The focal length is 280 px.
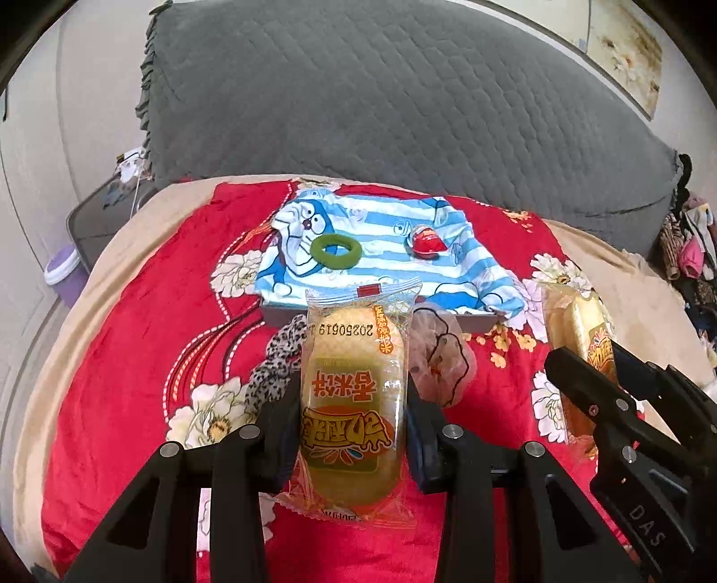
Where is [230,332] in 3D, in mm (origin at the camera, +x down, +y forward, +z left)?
(30, 303, 147)

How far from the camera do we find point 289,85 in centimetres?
48.9

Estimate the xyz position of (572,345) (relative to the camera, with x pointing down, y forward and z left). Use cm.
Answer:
(1.8, 9.9, -10.2)

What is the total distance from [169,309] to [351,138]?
1.818 feet

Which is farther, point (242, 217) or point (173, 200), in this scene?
point (173, 200)

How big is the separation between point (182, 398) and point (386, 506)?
252mm

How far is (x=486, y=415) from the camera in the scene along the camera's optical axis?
0.865 ft

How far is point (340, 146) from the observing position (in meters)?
0.603

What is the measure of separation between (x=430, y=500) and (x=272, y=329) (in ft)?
0.851

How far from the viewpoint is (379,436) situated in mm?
89

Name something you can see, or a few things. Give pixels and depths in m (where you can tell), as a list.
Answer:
- red blanket (134,341): 0.272 m
- green ring (336,252)
- box (287,315): 0.315 m
- red toy (426,243): 0.409 m
- yellow rice-cake packet (352,399): 0.094 m
- striped cloth (380,251): 0.438 m

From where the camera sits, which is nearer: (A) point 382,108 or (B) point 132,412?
(B) point 132,412

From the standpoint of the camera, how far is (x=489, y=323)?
336 millimetres

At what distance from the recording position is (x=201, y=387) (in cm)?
25.8

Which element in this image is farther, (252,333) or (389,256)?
(389,256)

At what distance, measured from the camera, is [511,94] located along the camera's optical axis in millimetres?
477

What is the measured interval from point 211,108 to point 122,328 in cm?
57.8

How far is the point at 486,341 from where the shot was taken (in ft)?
1.103
